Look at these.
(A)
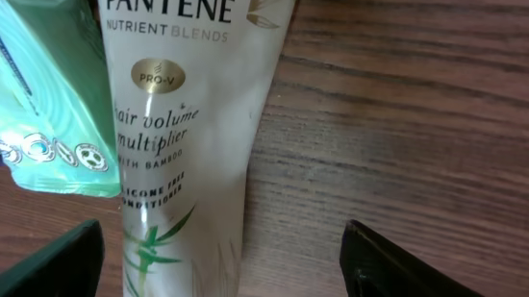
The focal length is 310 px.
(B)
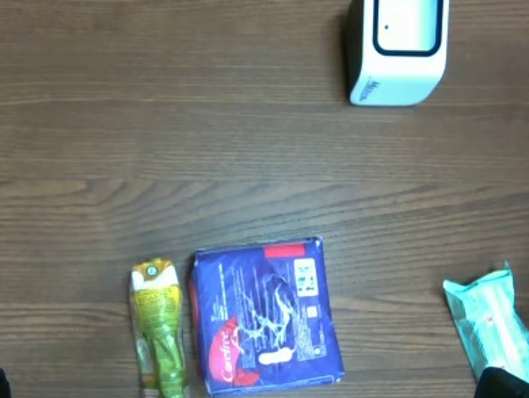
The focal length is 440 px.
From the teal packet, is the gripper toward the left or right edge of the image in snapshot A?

right

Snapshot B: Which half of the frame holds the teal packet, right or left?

right

